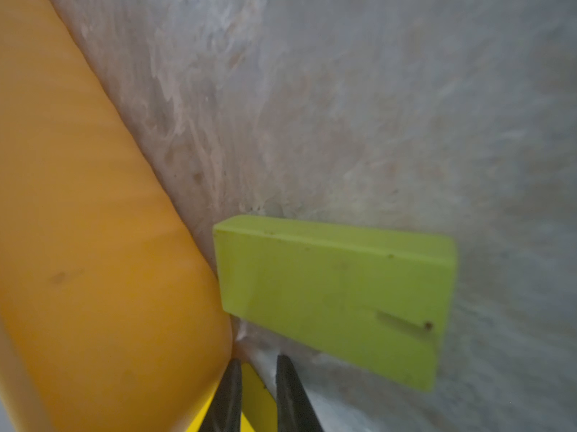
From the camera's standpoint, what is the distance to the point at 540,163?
0.167ft

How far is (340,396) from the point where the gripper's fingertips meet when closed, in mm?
30

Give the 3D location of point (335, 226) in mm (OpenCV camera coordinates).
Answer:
(12, 3, 68)

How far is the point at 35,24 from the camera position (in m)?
0.09

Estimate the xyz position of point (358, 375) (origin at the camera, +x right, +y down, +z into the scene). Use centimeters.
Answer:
(2.2, 4.8, 7.9)

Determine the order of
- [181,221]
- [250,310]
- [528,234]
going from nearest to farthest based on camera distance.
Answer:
[528,234] → [250,310] → [181,221]

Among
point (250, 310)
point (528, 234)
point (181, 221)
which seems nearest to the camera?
point (528, 234)

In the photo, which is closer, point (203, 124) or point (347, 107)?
point (347, 107)

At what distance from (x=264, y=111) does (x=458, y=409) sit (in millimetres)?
93

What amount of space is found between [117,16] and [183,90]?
0.05 meters

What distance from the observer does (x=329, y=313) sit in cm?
6.2

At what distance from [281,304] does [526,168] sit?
59mm

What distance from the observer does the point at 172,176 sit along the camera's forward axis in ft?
0.33

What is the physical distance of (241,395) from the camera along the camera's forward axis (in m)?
0.07

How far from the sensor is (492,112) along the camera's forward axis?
0.05m

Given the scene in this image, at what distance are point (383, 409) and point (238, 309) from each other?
0.177 ft

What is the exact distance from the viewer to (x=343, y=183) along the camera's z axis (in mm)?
68

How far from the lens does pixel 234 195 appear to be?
0.285ft

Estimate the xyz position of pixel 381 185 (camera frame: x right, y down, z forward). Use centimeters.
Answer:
(2.2, -0.7, 6.4)

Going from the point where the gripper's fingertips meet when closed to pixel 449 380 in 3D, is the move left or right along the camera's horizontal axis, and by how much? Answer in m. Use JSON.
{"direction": "right", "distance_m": 0.052}

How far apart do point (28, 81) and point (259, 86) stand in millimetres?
83

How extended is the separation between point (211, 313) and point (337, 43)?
0.284 feet

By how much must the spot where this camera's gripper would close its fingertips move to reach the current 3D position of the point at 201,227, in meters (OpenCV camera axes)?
(-0.026, -0.050, 0.007)

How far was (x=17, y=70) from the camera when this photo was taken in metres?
0.08

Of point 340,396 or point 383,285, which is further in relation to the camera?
point 340,396

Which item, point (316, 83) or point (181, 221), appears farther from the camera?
point (181, 221)
